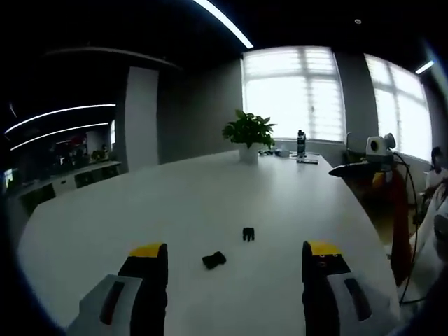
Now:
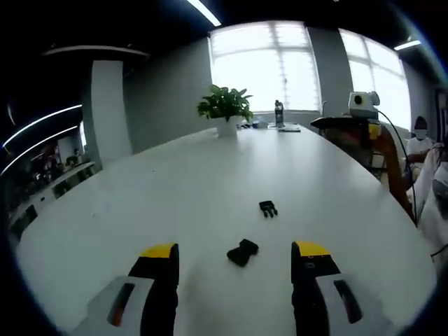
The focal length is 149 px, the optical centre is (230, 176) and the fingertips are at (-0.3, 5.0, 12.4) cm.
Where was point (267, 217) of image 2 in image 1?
[245, 240]
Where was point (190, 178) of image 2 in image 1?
[200, 197]
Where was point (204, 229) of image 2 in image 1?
[194, 238]
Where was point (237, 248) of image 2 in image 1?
[210, 256]
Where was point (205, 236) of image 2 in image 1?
[192, 244]
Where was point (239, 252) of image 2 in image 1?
[211, 259]
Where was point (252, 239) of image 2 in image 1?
[224, 253]
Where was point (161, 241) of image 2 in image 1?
[153, 241]
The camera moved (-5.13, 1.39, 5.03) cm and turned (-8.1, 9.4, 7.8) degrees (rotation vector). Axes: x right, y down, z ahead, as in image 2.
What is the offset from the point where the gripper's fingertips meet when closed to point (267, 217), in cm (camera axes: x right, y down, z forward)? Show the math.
Match in image 1: (245, 240)
Lens distortion: small
Without the rotation = (245, 240) rotated by (8.1, -9.4, -7.8) degrees = (227, 215)
Parallax in x = 227 − 267 = -40 px
Pixels from centre = 227 − 230 = -3 px
Depth = (focal length × move right − pixels from centre × move ahead) / parallax = (149 × (-5.13) − (-3) × 5.03) / (-40) = (-764.37 − (-15.09)) / (-40) = -749.28 / (-40) = 18.7 cm
Right of the camera ≈ 4.9 cm
Down from the camera ≈ 5.4 cm
Offset = (right, down, depth) − fingertips = (4.9, 5.4, 18.7) − (-0.3, 5.0, 12.4) = (5.2, 0.4, 6.3) cm
Between the fingers? no
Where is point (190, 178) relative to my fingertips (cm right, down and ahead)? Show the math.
Match in image 1: (200, 197)
Lens distortion: small
Without the rotation = (200, 197) rotated by (8.1, -9.4, -7.8) degrees = (176, 182)
Parallax in x = 176 − 190 = -14 px
Pixels from centre = 176 − 230 = -54 px
Depth = (focal length × move right − pixels from centre × move ahead) / parallax = (149 × (-5.13) − (-54) × 5.03) / (-14) = (-764.37 − (-271.62)) / (-14) = -492.75 / (-14) = 35.2 cm
Right of the camera ≈ -9.7 cm
Down from the camera ≈ 0.6 cm
Offset = (right, down, depth) − fingertips = (-9.7, 0.6, 35.2) − (-0.3, 5.0, 12.4) = (-9.4, -4.4, 22.8) cm
Between the fingers? no
